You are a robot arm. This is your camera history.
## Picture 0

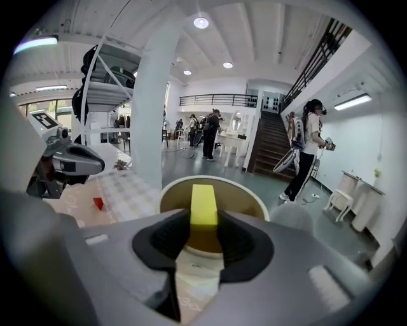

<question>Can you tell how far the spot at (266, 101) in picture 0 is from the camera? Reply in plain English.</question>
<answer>The spot at (266, 101) in picture 0 is at a depth of 4.55 m.</answer>
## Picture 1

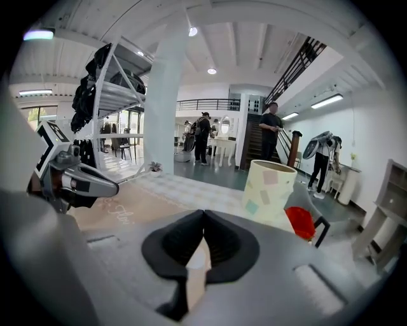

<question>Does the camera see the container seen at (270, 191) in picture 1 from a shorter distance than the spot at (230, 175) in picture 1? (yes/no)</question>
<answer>yes</answer>
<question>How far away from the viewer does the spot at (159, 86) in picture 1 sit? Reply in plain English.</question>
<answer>Seen from the camera, the spot at (159, 86) in picture 1 lies at a depth of 0.67 m.</answer>
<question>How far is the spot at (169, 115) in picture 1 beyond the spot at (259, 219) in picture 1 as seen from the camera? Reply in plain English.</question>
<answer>From the viewpoint, the spot at (169, 115) in picture 1 is farther than the spot at (259, 219) in picture 1 by approximately 0.58 m.</answer>
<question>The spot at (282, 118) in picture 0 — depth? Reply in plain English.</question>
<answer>By my estimate, the spot at (282, 118) in picture 0 is 3.80 m from the camera.</answer>
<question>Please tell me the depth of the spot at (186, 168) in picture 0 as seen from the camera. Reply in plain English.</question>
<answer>The spot at (186, 168) in picture 0 lies at roughly 2.16 m from the camera.</answer>
